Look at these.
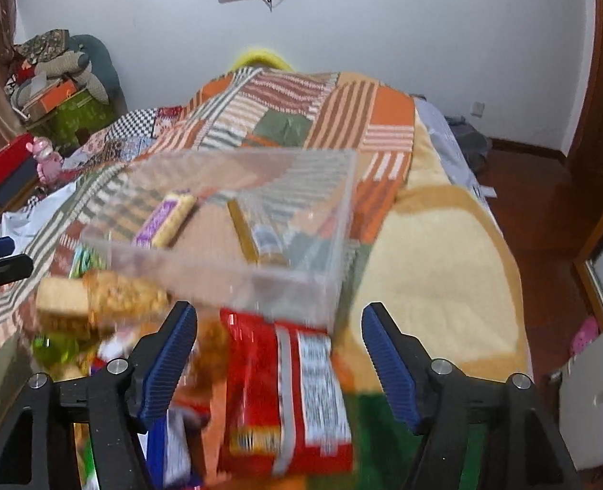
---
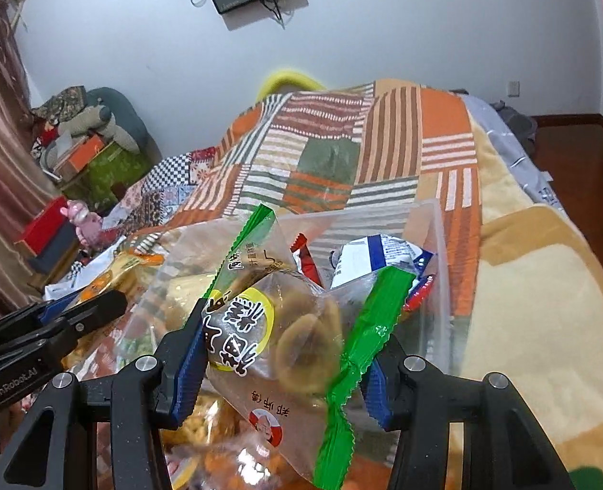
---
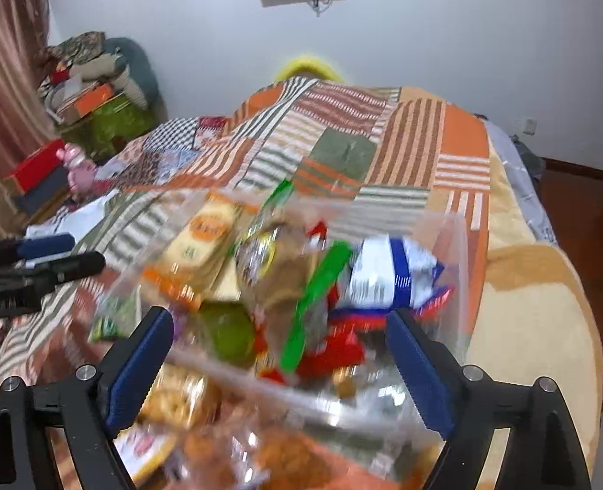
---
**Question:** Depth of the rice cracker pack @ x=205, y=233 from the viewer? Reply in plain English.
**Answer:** It's 0.220 m away.

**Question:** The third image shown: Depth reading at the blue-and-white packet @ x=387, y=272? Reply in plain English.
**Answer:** The blue-and-white packet @ x=387, y=272 sits about 0.181 m away.

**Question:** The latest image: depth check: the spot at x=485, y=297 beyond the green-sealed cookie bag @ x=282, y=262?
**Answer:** Yes.

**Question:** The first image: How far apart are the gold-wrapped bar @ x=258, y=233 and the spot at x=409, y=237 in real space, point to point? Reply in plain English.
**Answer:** I'd say 0.149 m.

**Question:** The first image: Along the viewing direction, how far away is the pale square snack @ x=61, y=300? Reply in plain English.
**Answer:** Its depth is about 0.191 m.

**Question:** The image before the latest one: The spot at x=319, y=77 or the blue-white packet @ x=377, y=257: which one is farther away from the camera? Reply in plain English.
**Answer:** I think the spot at x=319, y=77.

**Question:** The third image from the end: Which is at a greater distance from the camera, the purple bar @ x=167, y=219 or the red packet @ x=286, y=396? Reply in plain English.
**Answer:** The purple bar is farther.

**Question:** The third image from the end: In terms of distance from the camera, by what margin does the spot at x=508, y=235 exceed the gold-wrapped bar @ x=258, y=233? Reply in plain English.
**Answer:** The spot at x=508, y=235 is 0.825 m farther back.

